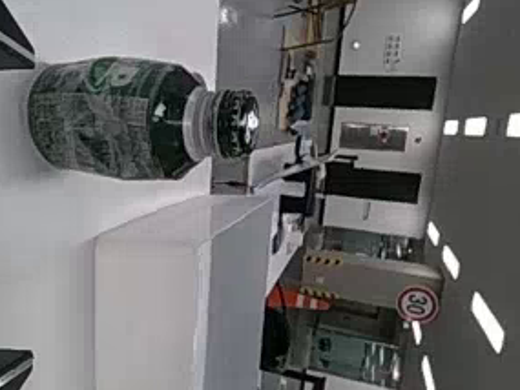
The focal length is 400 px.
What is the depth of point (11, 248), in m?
0.234
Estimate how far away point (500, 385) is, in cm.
433.1
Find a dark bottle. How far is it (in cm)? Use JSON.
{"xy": [130, 121], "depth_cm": 20.8}
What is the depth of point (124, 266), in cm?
30.6
